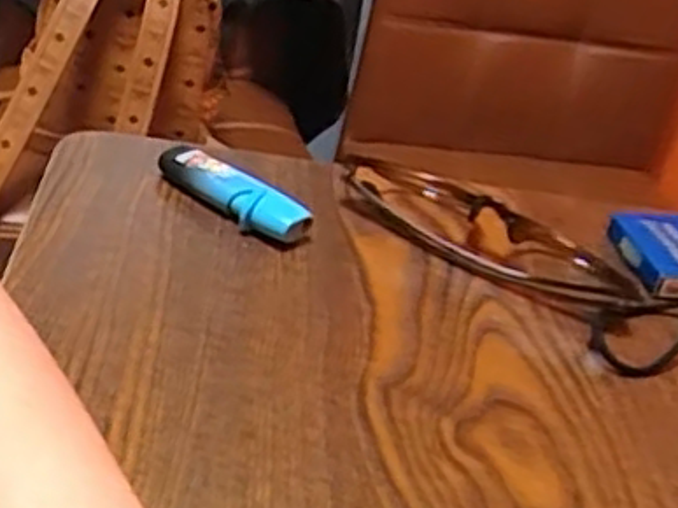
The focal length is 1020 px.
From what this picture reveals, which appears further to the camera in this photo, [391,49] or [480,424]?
[391,49]

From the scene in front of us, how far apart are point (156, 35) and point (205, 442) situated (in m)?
0.732

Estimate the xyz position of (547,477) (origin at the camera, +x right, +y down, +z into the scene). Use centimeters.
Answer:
(6.9, 7.6, 35.6)

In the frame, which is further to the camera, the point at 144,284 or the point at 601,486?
the point at 144,284

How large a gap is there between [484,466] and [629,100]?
1.141 metres

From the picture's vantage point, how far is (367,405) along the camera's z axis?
0.368m

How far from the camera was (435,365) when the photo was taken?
0.394 m

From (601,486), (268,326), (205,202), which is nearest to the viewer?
(601,486)

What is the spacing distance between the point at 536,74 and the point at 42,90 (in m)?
0.691

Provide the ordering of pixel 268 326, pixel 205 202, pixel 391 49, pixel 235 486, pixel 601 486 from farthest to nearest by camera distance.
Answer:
pixel 391 49
pixel 205 202
pixel 268 326
pixel 601 486
pixel 235 486

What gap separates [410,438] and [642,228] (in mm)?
205

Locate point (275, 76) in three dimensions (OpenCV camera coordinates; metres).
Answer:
(-0.090, -0.246, 1.419)

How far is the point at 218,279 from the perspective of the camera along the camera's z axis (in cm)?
42.3

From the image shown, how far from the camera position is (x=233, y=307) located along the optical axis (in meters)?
0.407

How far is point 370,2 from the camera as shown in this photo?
139.7 cm

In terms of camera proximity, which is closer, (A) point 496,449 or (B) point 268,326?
(A) point 496,449

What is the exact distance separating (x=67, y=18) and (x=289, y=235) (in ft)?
2.060

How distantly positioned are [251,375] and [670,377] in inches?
6.72

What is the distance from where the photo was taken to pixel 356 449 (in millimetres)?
345

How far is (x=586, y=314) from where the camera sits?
1.478ft

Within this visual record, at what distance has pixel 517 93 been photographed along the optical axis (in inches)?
56.54

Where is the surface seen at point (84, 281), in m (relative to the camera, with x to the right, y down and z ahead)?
(-0.103, 0.011, 0.403)

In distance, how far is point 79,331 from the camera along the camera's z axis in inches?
14.53
